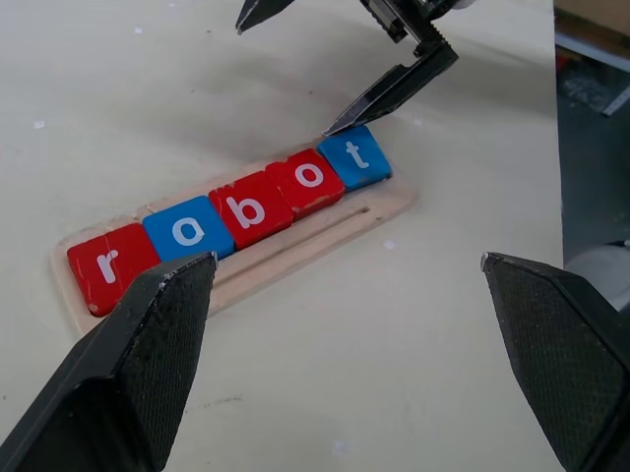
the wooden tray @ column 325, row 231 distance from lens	7.5 inches
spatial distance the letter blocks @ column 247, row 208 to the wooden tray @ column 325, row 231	1.5 inches
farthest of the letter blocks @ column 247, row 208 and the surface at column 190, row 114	The surface at column 190, row 114
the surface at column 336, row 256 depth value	7.3 inches
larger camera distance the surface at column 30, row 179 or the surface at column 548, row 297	The surface at column 30, row 179
